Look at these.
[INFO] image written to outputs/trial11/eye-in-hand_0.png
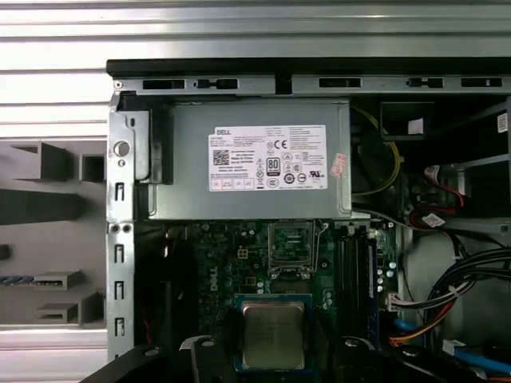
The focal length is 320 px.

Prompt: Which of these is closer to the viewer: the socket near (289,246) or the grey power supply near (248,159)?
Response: The grey power supply is closest.

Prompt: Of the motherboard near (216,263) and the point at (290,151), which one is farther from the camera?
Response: The motherboard near (216,263) is the more distant one.

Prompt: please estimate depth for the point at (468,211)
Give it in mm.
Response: Estimated at 272 millimeters.

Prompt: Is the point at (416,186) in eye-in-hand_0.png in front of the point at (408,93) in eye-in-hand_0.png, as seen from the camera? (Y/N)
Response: N

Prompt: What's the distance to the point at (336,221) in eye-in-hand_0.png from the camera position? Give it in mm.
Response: 349 millimeters from the camera.

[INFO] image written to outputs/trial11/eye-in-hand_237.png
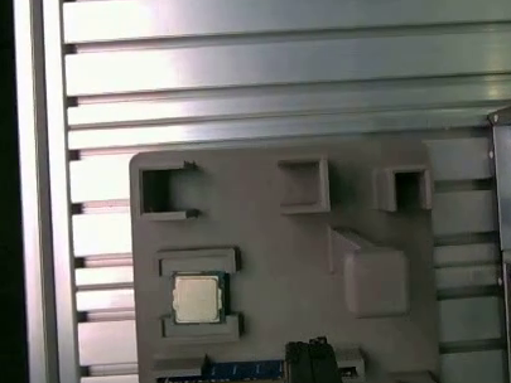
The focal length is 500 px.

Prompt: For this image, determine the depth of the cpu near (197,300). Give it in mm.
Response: 353 millimeters.

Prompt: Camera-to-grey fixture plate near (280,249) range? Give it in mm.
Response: 364 millimeters or so.

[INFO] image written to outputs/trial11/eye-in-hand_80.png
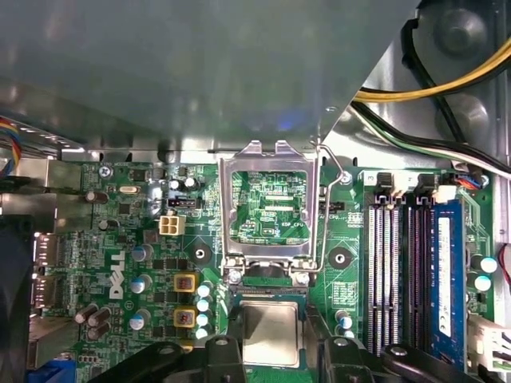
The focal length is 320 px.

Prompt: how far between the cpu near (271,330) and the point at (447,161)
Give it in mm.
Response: Somewhere around 131 millimeters.

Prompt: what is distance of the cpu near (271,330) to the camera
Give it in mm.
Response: The cpu near (271,330) sits about 156 millimeters away.

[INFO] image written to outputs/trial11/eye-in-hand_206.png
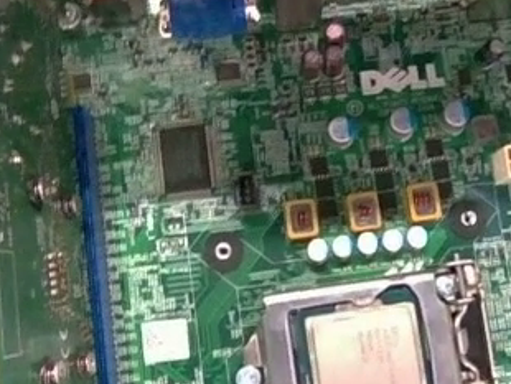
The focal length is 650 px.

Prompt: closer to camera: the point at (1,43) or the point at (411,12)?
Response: The point at (1,43) is the nearer one.

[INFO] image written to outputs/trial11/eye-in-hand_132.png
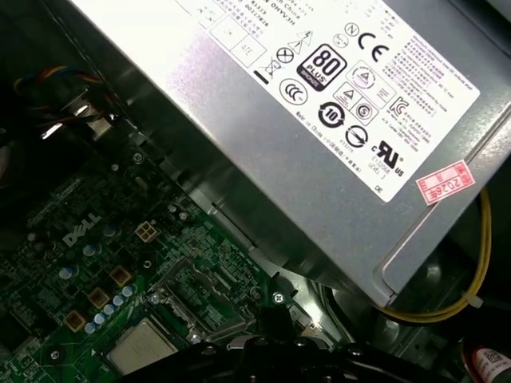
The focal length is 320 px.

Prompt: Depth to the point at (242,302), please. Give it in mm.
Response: Its depth is about 204 millimeters.

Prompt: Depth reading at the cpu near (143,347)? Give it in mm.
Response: 188 millimeters, roughly.

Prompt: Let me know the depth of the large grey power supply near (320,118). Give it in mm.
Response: Approximately 78 millimeters.

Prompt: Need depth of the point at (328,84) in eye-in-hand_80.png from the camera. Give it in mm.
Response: Roughly 86 millimeters from the viewpoint.

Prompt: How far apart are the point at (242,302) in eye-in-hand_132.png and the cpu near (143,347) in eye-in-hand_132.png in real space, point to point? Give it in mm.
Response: That's roughly 65 millimeters.

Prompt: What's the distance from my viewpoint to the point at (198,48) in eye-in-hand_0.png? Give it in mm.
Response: Approximately 370 millimeters.

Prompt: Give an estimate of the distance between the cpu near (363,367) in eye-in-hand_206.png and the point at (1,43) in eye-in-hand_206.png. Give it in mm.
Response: Around 122 millimeters, point to point.

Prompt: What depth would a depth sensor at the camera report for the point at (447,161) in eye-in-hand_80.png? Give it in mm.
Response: Depth: 172 millimeters.

